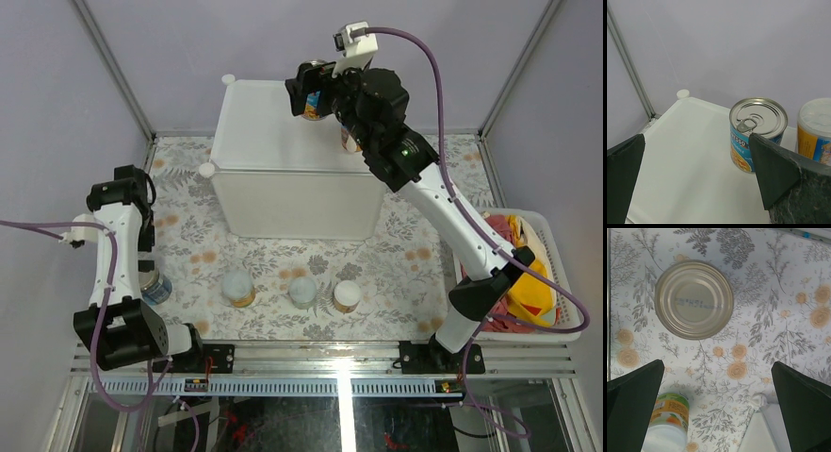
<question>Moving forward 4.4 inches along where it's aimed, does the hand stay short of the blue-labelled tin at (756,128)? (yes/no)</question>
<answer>No.</answer>
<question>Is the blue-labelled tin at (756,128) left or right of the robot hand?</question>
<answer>Right.</answer>
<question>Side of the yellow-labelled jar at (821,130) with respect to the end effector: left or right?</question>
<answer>Right.</answer>
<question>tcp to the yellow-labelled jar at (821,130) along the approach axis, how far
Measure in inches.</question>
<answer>1.4 inches.</answer>
